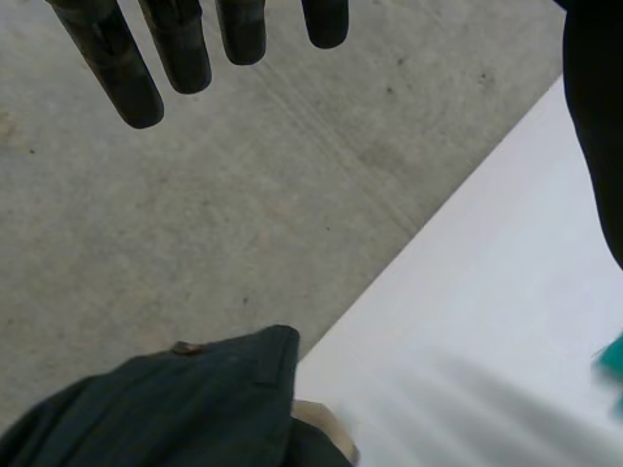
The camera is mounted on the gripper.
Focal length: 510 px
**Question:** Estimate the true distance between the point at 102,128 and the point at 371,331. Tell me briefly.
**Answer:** roughly 36.2 centimetres

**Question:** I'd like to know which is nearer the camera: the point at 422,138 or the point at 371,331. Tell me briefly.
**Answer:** The point at 371,331 is closest.

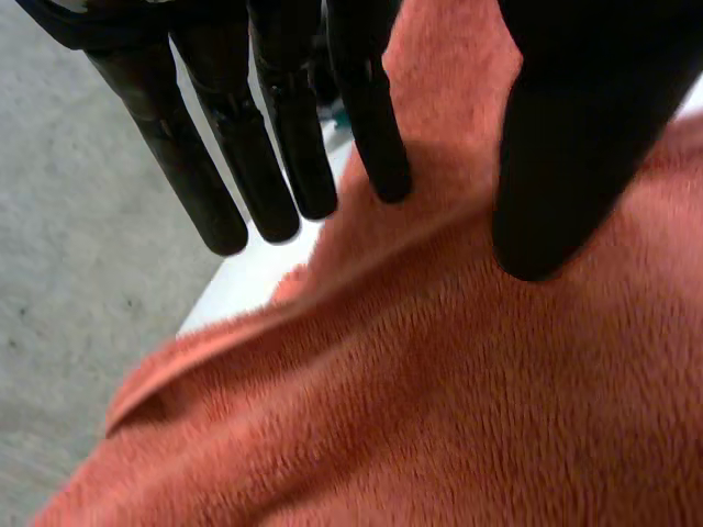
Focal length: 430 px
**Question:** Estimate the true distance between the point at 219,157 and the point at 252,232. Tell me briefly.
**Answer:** roughly 17.9 centimetres

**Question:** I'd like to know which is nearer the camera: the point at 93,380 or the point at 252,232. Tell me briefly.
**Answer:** The point at 93,380 is closest.

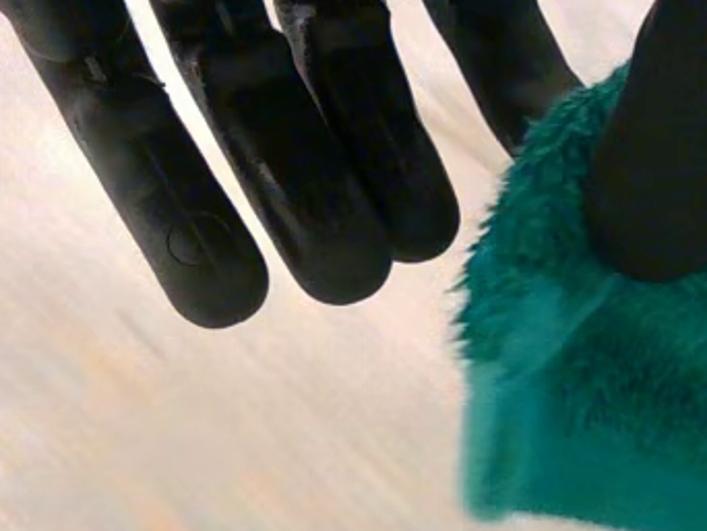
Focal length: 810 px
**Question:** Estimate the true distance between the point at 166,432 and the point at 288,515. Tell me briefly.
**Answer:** roughly 10.9 centimetres

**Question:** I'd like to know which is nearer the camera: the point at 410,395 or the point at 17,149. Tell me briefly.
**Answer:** The point at 410,395 is closest.

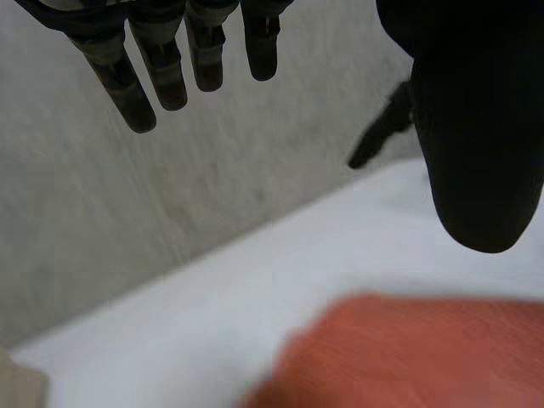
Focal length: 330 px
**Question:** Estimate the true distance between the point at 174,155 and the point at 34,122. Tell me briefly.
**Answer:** roughly 22.4 centimetres

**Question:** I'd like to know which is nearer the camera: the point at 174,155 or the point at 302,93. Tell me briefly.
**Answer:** The point at 174,155 is closest.

